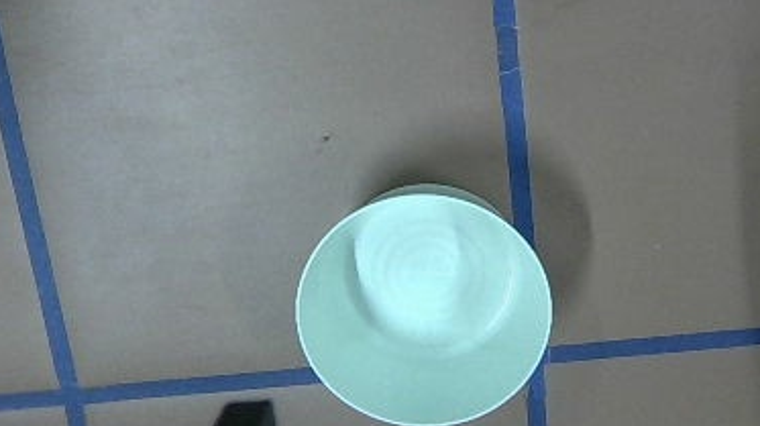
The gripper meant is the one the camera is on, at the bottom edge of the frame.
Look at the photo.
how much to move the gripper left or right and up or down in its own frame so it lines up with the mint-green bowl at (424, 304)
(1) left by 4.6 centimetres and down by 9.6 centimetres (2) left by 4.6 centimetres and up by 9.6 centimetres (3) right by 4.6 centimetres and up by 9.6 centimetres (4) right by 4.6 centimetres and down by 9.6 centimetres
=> (1) left by 4.6 centimetres and down by 9.6 centimetres
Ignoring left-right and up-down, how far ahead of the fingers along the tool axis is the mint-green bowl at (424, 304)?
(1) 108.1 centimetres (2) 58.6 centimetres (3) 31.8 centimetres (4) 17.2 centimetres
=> (3) 31.8 centimetres
